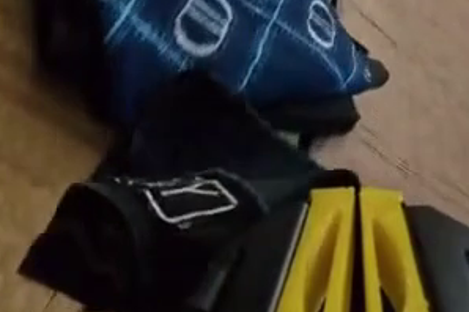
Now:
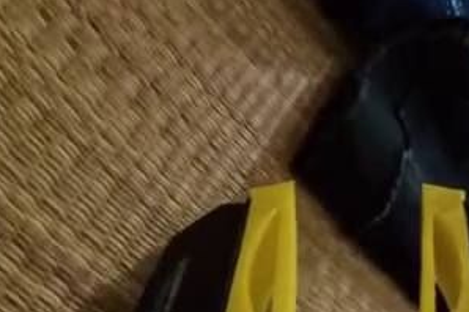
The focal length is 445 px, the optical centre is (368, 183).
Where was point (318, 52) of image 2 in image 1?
[89, 155]
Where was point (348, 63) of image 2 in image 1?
[122, 151]
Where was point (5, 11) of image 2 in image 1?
out of view
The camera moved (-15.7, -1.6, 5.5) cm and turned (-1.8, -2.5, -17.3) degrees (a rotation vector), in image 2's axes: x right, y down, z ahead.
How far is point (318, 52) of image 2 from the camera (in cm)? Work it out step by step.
In image 1: (89, 155)
Lens distortion: too large to triangulate
Depth by eye ≈ 26.4 cm
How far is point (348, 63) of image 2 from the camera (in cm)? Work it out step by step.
In image 1: (122, 151)
Lens distortion: too large to triangulate
Depth by eye ≈ 28.6 cm
